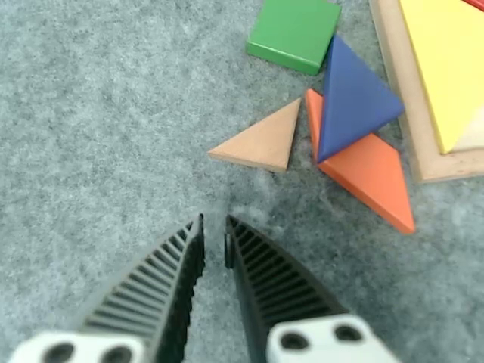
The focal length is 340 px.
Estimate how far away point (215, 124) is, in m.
0.162
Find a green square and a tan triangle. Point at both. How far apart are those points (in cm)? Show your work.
Green square: at (295, 32), depth ≈ 15.7 cm
Tan triangle: at (261, 143), depth ≈ 14.7 cm
Gap across the image ≈ 5.4 cm
Depth gap = 15.7 - 14.7 = 1.0 cm
Distance = √(gap across the image² + depth gap²) = √(5.4² + 1.0²) = 5.5 cm
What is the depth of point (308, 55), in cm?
15.4
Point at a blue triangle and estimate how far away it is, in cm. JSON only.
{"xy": [352, 99], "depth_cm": 14.4}
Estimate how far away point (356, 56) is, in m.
0.153
